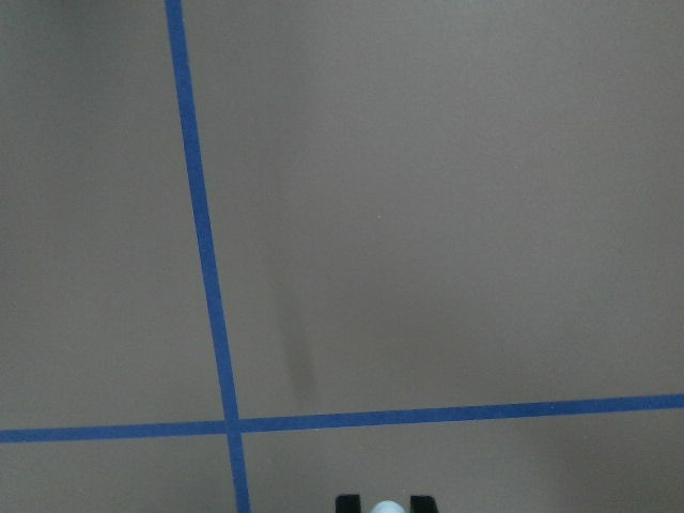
How far does the camera sit from pixel (494,353) in cm?
About 30.8 cm.
What's the depth of pixel (122,104) in this frame in cm?
Pixel (122,104) sits about 28.7 cm away.
Give me the range from the camera to pixel (455,487). I need it in cm.
It's 32.9 cm away.
Estimate the distance between the camera and pixel (288,384). I need it in cm.
Roughly 31.9 cm.
For this image, determine the depth of pixel (597,282). I need it in cm.
29.5 cm, roughly.
How much distance separates the camera from pixel (352,317) in cm?
It's 30.7 cm away.
